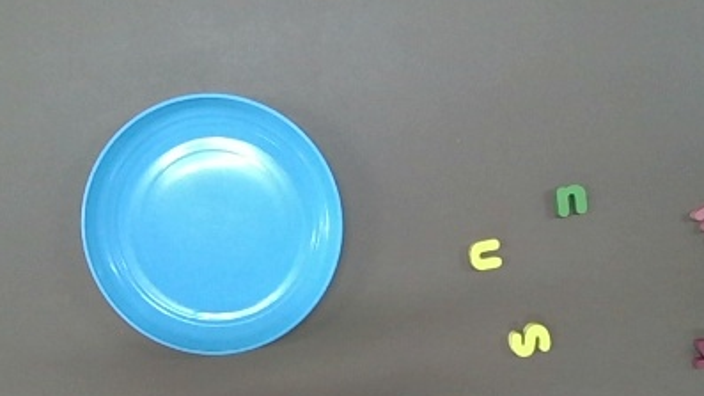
Determine the physical width of the blue plate. -> About 197 millimetres.
